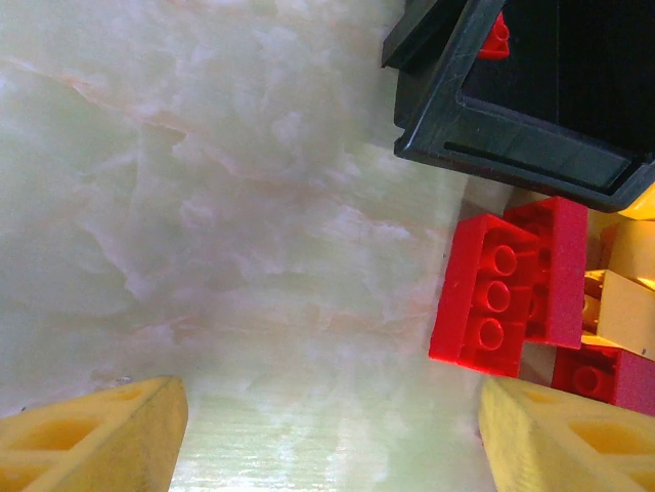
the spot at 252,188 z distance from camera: 160 mm.
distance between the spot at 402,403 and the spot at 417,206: 87 mm.
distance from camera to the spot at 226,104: 161 mm.
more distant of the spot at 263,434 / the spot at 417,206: The spot at 417,206.
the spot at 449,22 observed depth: 148 mm.
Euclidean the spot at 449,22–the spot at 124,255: 145 mm.
